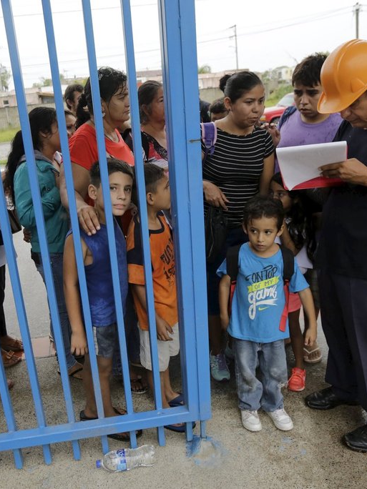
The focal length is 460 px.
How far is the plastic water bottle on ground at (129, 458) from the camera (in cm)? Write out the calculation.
Endpoints: (95, 464), (155, 453)
Actual span ~ 27.1 cm
Span in pixels = sqrt((155 - 95)**2 + (464 - 453)**2) = 61 px
Depth = focal length * actual span / span in pixels = 460 * 27.1 / 61 = 204.4 cm
